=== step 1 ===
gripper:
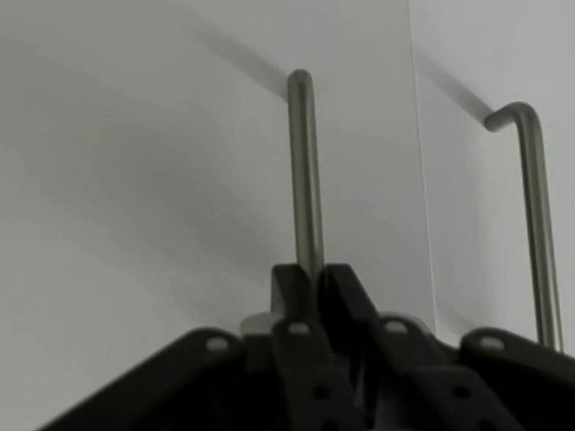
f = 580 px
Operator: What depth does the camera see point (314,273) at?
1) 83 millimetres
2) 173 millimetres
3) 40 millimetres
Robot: 2)
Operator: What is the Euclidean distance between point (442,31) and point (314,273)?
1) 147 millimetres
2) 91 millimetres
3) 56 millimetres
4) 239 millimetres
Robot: 1)
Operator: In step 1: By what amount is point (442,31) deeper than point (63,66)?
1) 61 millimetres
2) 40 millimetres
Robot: 1)
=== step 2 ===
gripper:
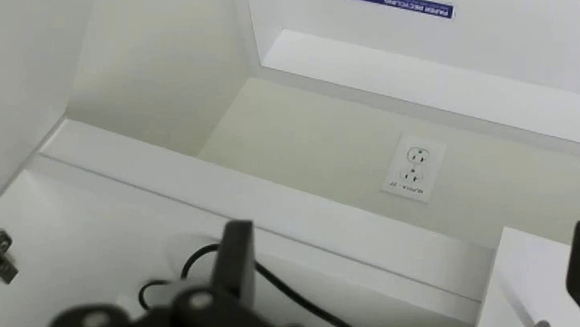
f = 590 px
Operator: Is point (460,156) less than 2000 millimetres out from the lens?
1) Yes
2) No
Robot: 1)
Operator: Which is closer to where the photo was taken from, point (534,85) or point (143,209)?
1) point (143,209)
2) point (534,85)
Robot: 1)
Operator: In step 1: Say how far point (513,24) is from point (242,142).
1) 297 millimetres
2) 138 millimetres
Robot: 2)
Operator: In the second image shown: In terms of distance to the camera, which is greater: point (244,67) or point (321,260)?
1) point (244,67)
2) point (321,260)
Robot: 1)
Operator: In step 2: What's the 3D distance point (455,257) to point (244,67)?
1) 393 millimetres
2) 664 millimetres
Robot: 2)
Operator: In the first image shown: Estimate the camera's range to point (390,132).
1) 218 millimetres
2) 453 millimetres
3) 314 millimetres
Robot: 1)
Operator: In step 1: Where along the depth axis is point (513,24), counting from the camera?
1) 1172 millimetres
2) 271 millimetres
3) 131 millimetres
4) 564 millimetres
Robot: 2)
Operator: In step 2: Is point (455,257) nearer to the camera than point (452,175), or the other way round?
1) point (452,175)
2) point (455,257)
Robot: 2)
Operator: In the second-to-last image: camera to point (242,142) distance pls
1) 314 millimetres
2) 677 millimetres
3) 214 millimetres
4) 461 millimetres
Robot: 3)
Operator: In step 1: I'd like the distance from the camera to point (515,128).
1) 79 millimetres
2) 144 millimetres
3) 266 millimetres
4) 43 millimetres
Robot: 3)
